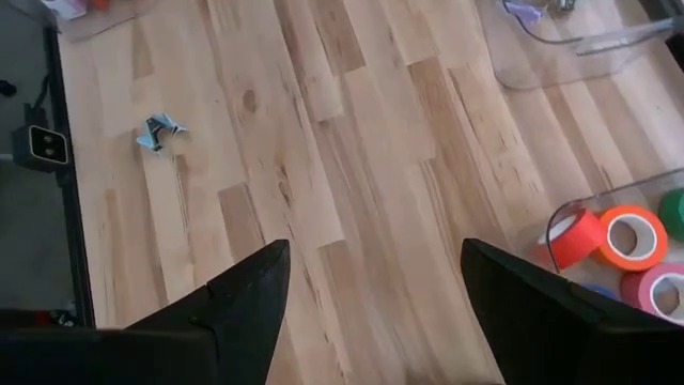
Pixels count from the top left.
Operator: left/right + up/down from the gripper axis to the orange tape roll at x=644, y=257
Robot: 266 mm right, 113 mm down
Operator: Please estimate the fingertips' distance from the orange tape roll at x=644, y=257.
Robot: 343 mm
